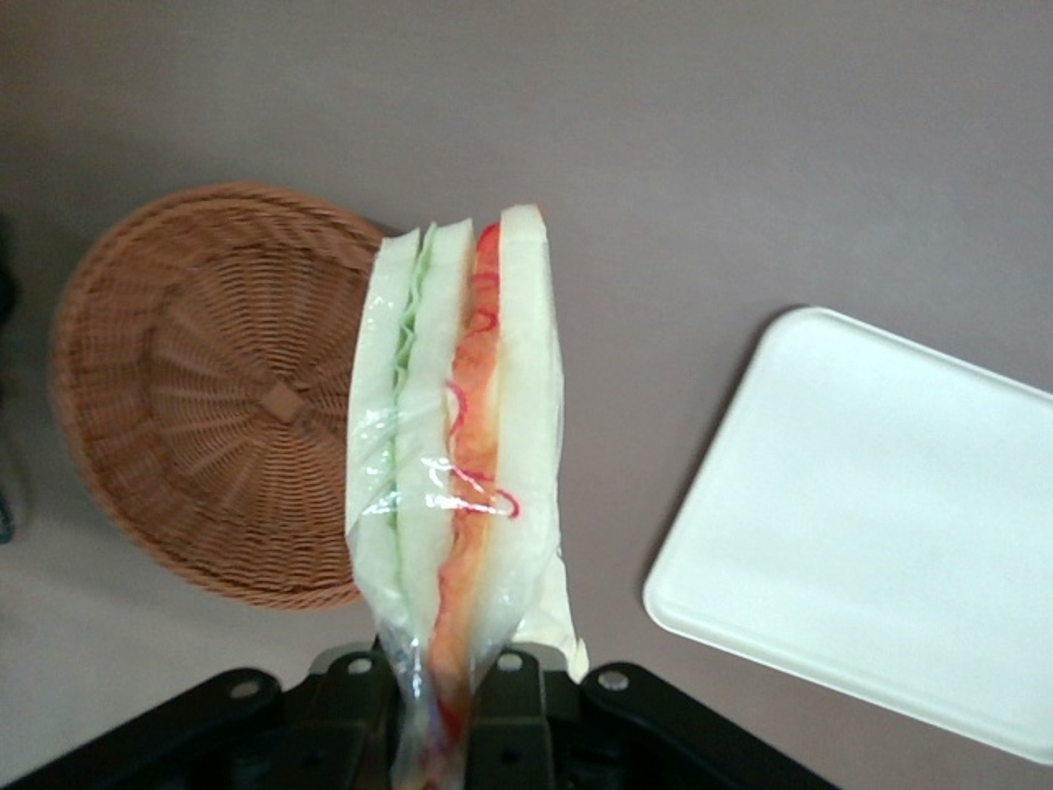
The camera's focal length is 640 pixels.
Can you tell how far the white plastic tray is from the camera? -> 465 mm
